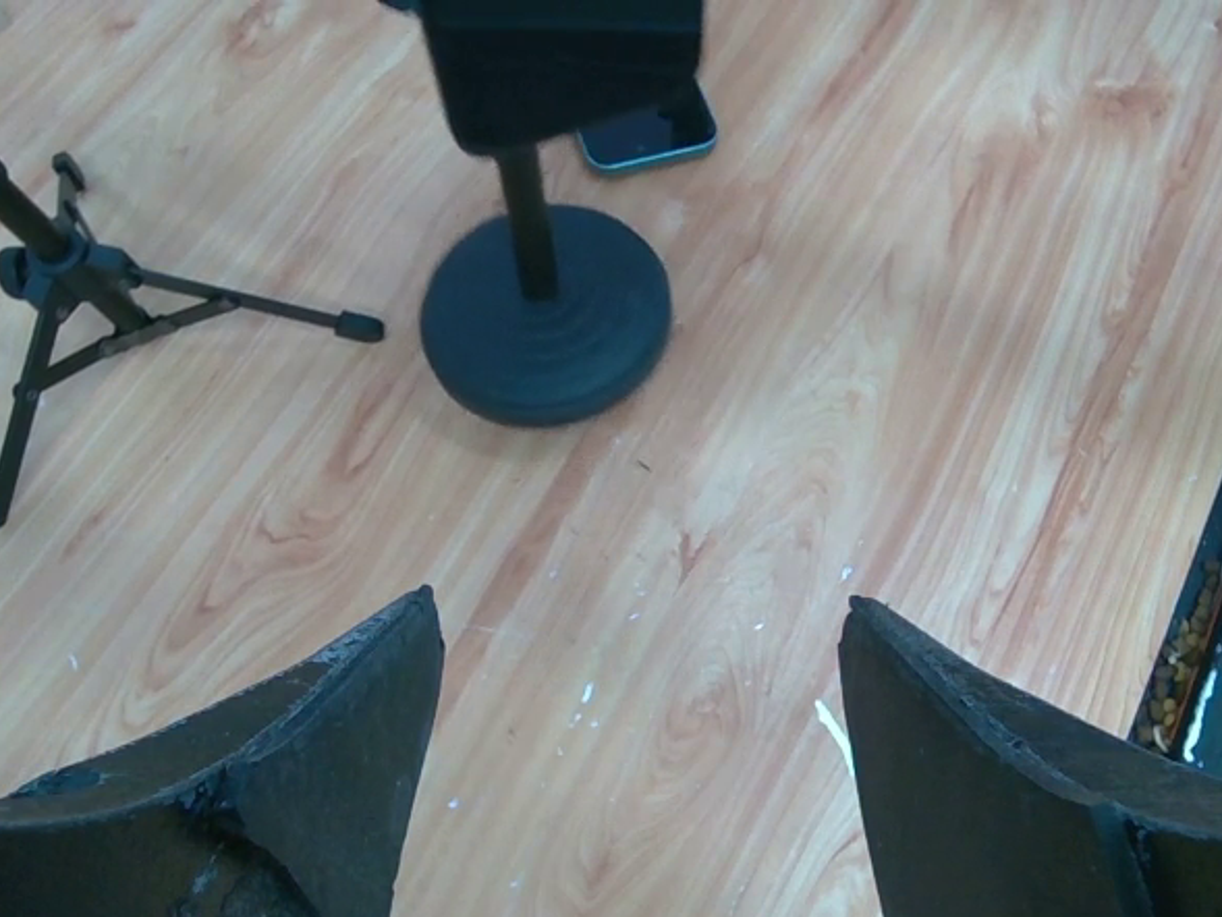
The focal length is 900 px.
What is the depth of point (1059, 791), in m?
0.075
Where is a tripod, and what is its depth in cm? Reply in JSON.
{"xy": [61, 270], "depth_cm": 35.1}
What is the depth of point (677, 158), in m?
0.464
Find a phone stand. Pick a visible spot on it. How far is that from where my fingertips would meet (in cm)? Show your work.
Where the fingertips would meet: at (640, 611), depth ≈ 14.9 cm
Phone stand: at (544, 320), depth ≈ 38.2 cm
Forward = object depth - fingertip depth = 38.2 - 14.9 = 23.3 cm
Right of the fingertips ≈ -4.3 cm
Down from the fingertips ≈ -9.7 cm
Total distance = sqrt(forward^2 + right^2 + down^2) = sqrt(23.3^2 + (-4.3)^2 + (-9.7)^2) = 25.6 cm
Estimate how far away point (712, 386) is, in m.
0.427
